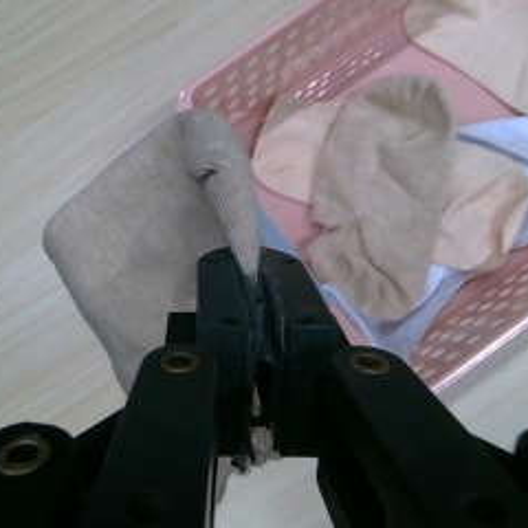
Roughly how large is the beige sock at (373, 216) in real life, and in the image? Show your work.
Physical size ≈ 15.3 cm
Edges: (354, 306), (405, 76)
Size in pixels = √((405 − 354)² + (306 − 76)²) = 236 px
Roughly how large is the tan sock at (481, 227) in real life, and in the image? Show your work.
Physical size ≈ 7.6 cm
Edges: (473, 270), (496, 155)
Size in pixels = √((496 − 473)² + (270 − 155)²) = 117 px
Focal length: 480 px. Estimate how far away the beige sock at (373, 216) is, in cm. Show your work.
Depth = focal length × physical size / size in pixels = 480 × 15.3 / 236 = 31.1 cm
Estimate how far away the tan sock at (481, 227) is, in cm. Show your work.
Depth = focal length × physical size / size in pixels = 480 × 7.6 / 117 = 31.2 cm
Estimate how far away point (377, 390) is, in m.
0.067
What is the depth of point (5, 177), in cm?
35.9
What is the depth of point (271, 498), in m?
0.316
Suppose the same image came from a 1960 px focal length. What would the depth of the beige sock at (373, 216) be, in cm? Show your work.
Depth = focal length × physical size / size in pixels = 1960 × 15.3 / 236 = 127.1 cm
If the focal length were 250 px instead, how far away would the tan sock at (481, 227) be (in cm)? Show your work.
Depth = focal length × physical size / size in pixels = 250 × 7.6 / 117 = 16.2 cm
